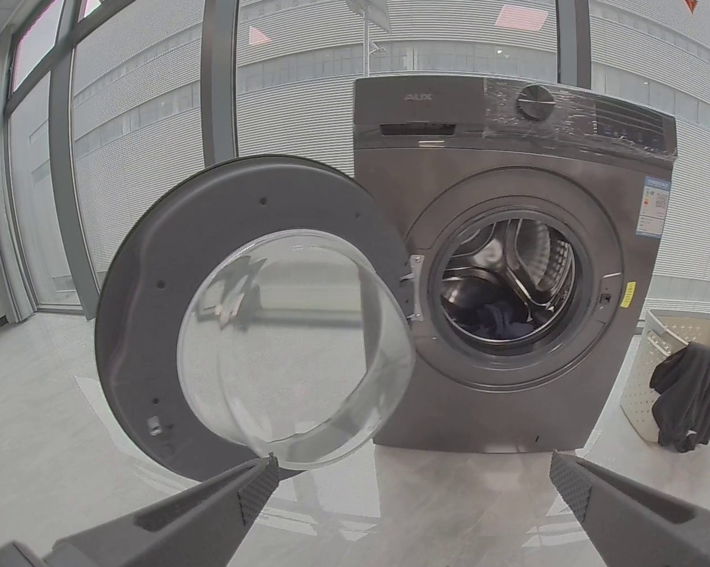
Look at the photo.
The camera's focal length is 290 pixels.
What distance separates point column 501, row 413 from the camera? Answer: About 57.1 cm.
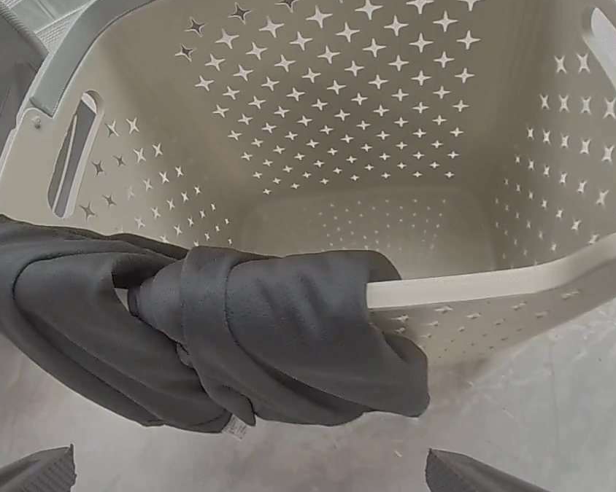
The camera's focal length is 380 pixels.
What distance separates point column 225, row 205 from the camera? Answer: About 47.5 cm.
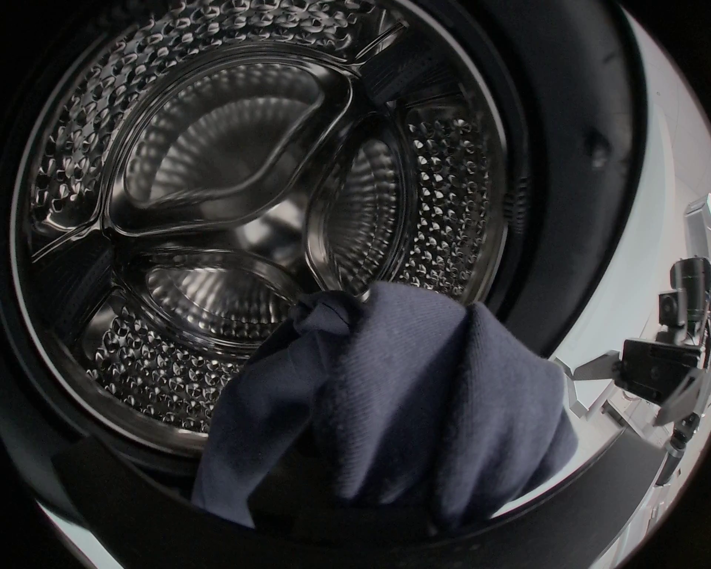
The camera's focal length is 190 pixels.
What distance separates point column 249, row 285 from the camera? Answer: About 27.8 cm.
